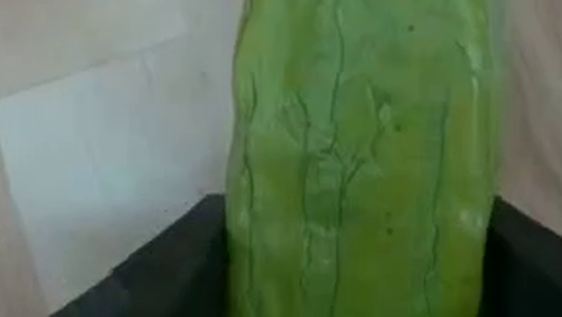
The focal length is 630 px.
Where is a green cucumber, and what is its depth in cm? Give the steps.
Pixel: (364, 111)
Edge pixels: (233, 134), (499, 148)
Size in the image = sqrt((499 - 233)**2 + (148 - 134)**2) = 266 px
Actual size ~ 3.7 cm
Depth = focal length * actual size / size in the image = 630 * 3.7 / 266 = 8.8 cm
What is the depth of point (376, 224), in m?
0.084
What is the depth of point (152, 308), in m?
0.067
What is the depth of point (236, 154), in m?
0.088
